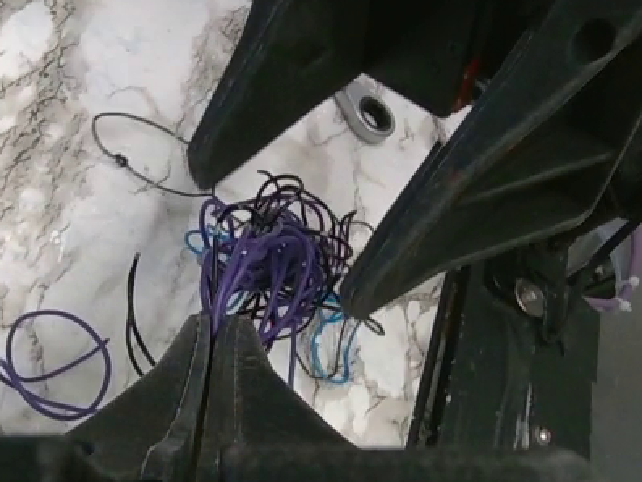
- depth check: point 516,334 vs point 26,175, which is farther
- point 516,334
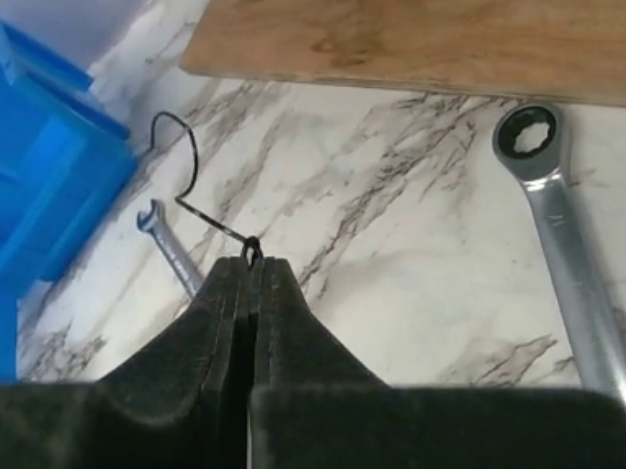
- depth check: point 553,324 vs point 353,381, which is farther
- point 553,324
